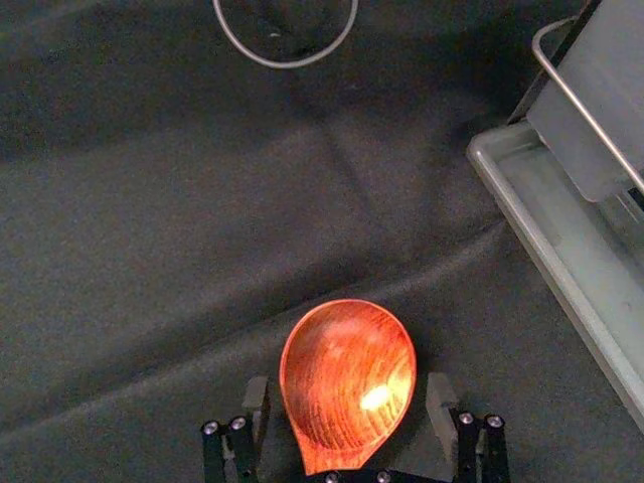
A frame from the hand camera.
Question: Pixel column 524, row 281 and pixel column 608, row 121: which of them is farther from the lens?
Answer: pixel column 524, row 281

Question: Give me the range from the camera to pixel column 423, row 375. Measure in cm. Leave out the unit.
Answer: 20.2

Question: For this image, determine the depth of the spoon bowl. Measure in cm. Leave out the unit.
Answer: 18.7

